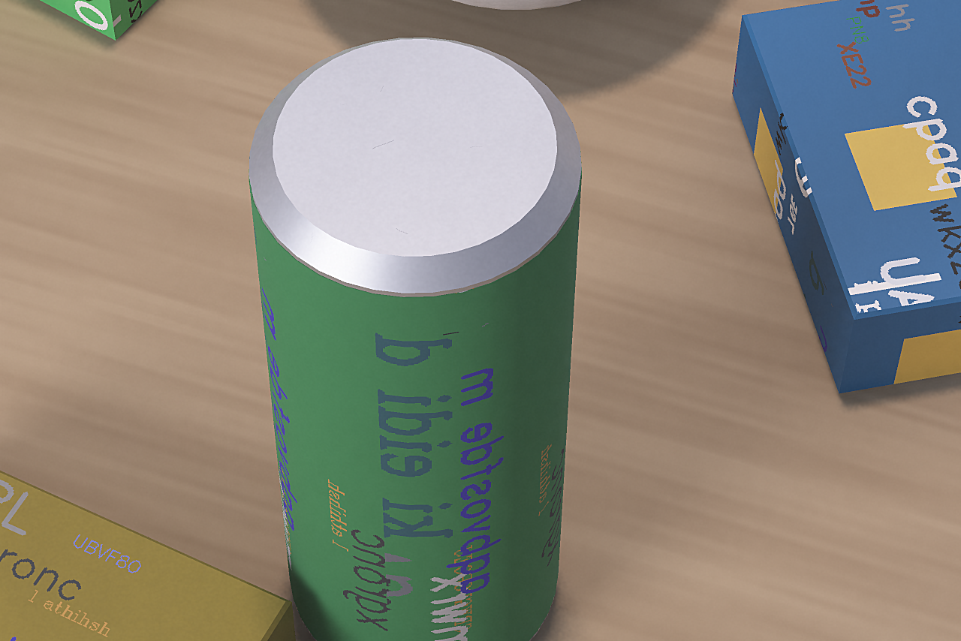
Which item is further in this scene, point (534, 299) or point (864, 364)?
point (864, 364)

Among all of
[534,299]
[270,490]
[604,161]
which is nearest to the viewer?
[534,299]

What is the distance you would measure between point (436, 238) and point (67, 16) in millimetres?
235

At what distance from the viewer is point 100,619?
48.3 cm

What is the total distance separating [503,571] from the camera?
47.6 centimetres

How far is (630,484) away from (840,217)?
71 mm

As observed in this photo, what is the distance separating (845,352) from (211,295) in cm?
13.6

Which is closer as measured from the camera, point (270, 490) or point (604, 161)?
point (270, 490)

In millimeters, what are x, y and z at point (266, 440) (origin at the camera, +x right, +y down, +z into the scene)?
(-44, 25, 541)

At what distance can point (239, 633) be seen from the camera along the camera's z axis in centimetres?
48.1

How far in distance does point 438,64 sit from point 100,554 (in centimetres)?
12.7

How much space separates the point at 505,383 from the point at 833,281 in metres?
0.130

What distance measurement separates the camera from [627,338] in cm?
55.7

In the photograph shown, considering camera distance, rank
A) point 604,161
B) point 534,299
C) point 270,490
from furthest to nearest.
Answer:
1. point 604,161
2. point 270,490
3. point 534,299

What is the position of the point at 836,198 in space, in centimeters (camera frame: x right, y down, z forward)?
(7.4, -2.5, 54.4)

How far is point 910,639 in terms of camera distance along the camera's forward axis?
51.4 centimetres

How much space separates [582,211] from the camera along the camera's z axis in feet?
1.893

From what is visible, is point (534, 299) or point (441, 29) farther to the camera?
point (441, 29)

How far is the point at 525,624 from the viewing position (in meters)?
0.500

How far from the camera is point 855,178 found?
0.547 metres

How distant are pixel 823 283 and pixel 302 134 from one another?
0.545ft

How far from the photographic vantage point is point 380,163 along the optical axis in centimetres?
41.1

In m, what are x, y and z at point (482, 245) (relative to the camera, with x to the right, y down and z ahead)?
(0.000, -0.011, 0.401)
